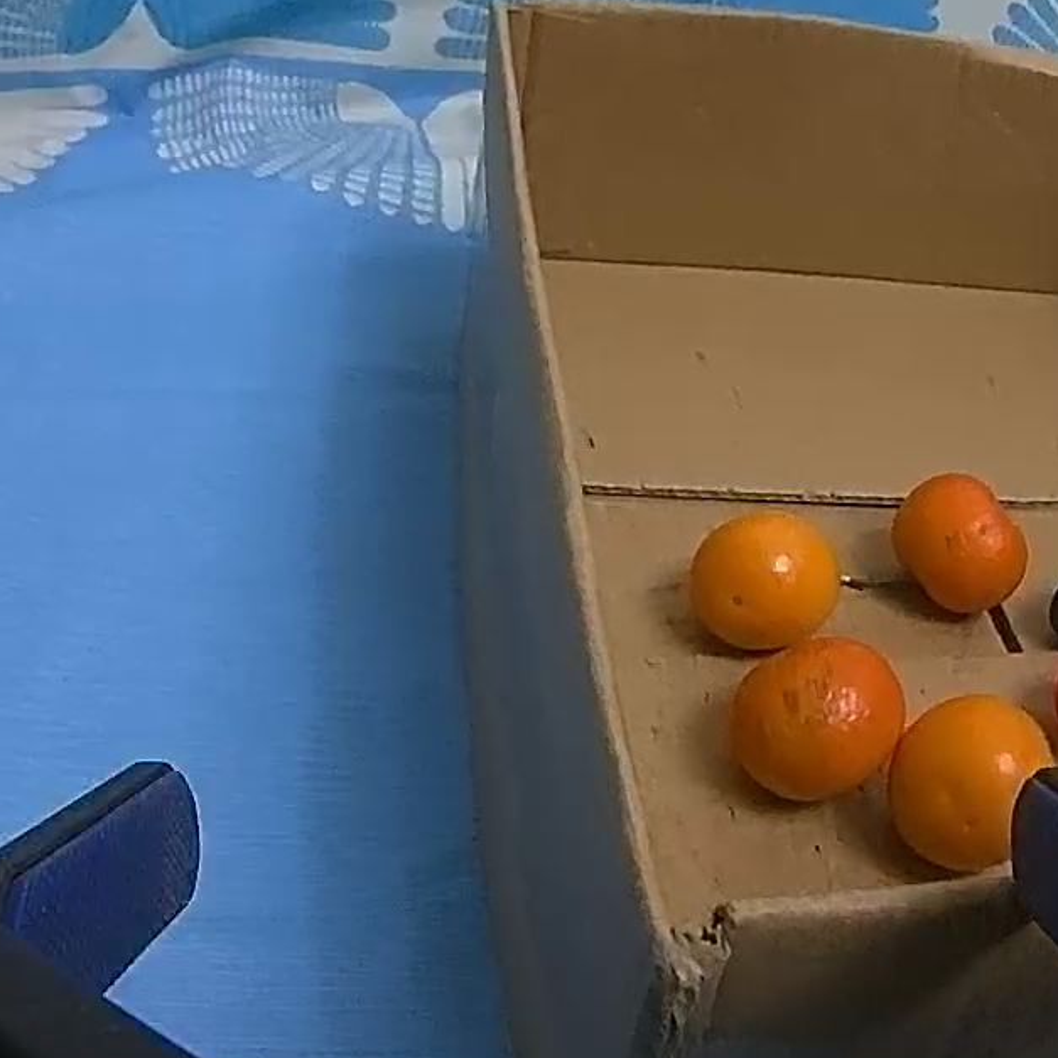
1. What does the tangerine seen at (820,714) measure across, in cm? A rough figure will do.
4 centimeters
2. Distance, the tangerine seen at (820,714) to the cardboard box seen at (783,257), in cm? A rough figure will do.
24 centimeters
